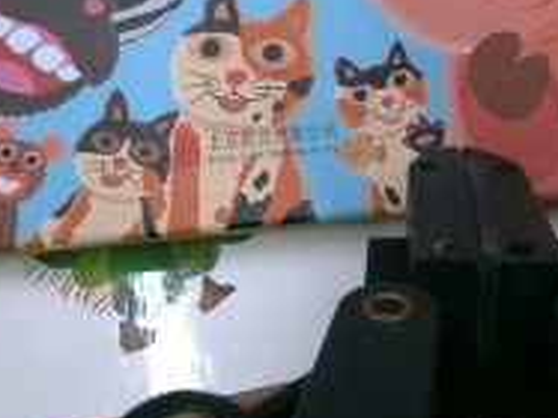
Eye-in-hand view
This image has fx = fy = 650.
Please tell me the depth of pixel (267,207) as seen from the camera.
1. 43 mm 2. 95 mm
2.
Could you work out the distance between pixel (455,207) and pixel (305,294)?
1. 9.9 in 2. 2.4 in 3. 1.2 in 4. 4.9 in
3.
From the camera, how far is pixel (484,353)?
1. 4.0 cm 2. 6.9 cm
2.
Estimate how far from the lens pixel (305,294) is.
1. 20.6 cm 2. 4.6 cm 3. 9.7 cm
3.
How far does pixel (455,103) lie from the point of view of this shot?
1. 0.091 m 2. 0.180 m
1.
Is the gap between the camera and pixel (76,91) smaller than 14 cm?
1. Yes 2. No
1.
